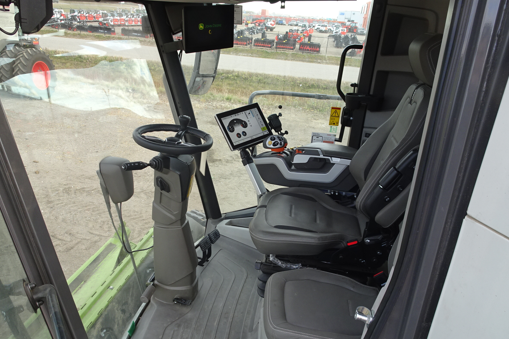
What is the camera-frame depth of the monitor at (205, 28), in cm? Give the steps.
Edge pixels: (183, 28), (233, 28)
True size parallel to the image plane ≈ 26.9 cm
Size in pixels = 233 − 183 = 50 px
Focal length ≈ 390 px
Depth = focal length × true size ÷ size in pixels = 390 × 26.9 ÷ 50 = 209.8 cm
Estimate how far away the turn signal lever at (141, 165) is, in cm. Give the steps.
Edge pixels: (122, 164), (163, 165)
True size parallel to the image plane ≈ 19.0 cm
Size in pixels = √((163 − 122)² + (165 − 164)²) = 41 px
Depth = focal length × true size ÷ size in pixels = 390 × 19.0 ÷ 41 = 180.7 cm
